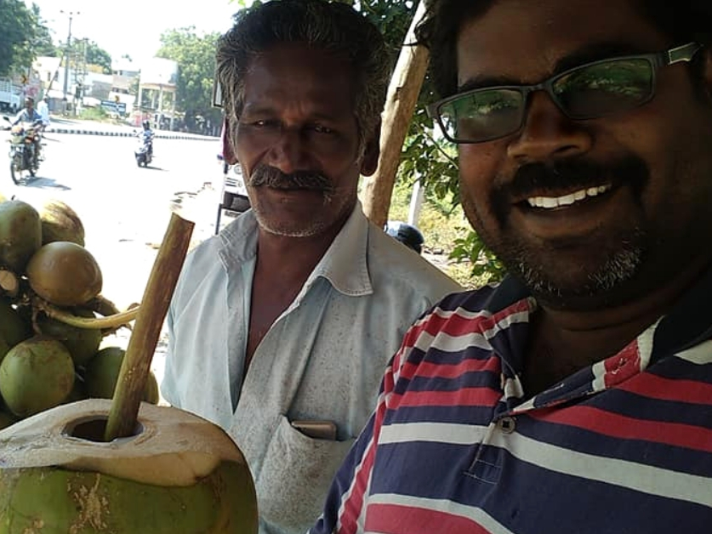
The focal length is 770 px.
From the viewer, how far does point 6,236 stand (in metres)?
2.15

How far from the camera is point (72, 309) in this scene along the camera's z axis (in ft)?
7.33

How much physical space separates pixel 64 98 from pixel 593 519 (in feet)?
159

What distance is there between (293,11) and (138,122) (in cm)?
4426

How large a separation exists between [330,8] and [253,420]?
1.01 metres

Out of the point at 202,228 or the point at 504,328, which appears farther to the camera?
the point at 202,228

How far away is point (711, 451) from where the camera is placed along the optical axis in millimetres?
937

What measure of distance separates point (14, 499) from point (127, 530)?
0.14 meters

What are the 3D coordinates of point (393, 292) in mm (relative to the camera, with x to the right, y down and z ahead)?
(85, 59, 1780)

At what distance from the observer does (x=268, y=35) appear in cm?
185

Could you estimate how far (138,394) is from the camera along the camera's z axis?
3.20ft

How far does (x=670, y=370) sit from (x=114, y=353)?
5.56 ft

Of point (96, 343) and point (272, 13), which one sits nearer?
point (272, 13)

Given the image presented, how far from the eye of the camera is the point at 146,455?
2.98ft

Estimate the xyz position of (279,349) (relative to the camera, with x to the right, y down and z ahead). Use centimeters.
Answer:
(-18, 19, 177)

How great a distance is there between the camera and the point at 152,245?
1011cm

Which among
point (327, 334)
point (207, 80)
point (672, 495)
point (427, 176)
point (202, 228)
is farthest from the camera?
point (207, 80)

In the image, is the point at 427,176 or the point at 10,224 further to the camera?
the point at 427,176

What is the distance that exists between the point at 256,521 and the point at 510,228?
1.88 feet

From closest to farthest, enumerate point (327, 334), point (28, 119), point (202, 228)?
point (327, 334)
point (202, 228)
point (28, 119)

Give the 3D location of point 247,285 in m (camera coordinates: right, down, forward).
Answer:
(-0.28, 0.05, 2.00)

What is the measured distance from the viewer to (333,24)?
183cm

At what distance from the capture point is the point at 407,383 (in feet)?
4.36
